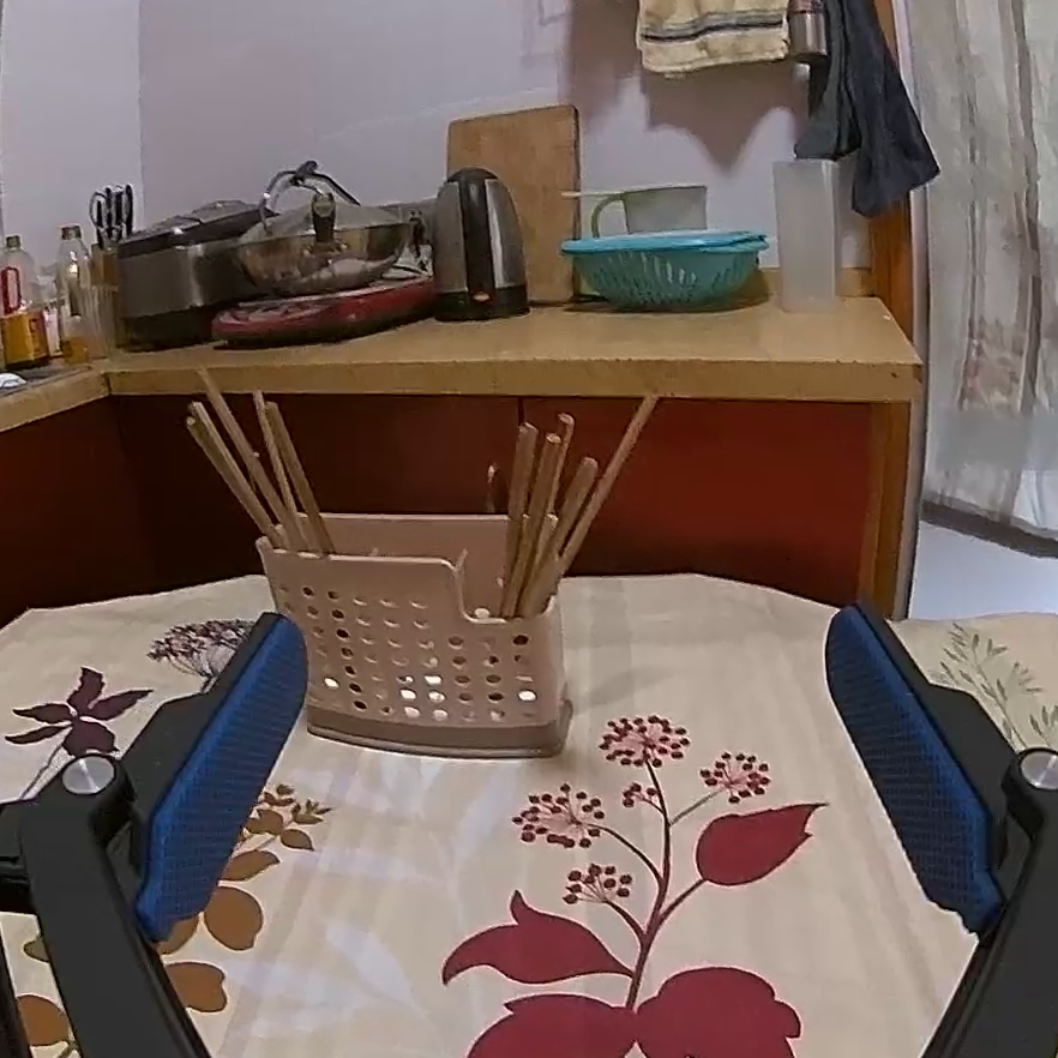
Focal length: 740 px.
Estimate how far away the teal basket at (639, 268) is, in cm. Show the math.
Real span ≈ 25.5 cm
Edge pixels: (580, 274), (754, 269)
Span in the image = √((754 - 580)² + (274 - 269)²) = 174 px
Depth = focal length × real span / span in the image = 740 × 25.5 / 174 = 108.4 cm
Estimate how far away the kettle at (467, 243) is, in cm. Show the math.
Real span ≈ 13.6 cm
Edge pixels: (434, 245), (522, 241)
Span in the image = √((522 - 434)² + (245 - 241)²) = 88 px
Depth = focal length × real span / span in the image = 740 × 13.6 / 88 = 114.4 cm
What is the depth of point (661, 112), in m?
1.189
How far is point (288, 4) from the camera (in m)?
1.366
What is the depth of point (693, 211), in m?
1.064
